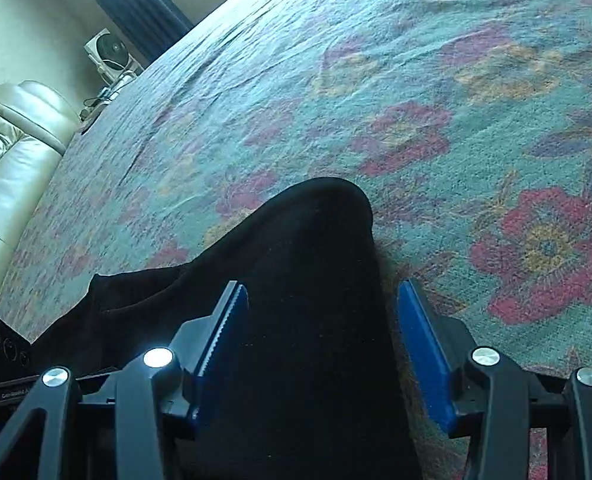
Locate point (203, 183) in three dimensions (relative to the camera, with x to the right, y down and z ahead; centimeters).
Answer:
(-10.6, -6.2, 40.4)

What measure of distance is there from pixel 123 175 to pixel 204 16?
9.257 ft

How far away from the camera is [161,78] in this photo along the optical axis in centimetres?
102.8

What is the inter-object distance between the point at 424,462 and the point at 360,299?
0.086m

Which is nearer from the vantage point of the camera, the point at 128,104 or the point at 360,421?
the point at 360,421

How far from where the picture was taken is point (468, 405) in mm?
67

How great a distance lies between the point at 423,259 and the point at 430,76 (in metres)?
0.173

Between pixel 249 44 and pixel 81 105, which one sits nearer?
pixel 249 44

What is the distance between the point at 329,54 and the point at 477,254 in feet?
1.102

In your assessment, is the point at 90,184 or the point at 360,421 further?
the point at 90,184

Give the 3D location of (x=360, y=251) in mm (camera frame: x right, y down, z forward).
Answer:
(32, 6, 183)

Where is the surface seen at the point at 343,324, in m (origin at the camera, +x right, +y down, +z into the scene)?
(0.021, 0.039, 0.165)

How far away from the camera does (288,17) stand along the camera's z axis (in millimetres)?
611

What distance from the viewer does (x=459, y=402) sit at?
2.70 inches

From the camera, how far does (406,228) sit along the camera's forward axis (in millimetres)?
211

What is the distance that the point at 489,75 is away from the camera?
0.230 meters

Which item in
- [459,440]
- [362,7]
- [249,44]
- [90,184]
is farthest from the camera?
[90,184]

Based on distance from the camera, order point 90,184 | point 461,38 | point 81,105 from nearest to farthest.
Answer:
point 461,38 < point 90,184 < point 81,105

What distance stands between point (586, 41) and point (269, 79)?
0.396 meters

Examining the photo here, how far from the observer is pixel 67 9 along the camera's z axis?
236.2cm

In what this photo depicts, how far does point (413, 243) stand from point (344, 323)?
6.9cm

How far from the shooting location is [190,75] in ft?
2.529

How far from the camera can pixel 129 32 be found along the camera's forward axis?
8.438ft
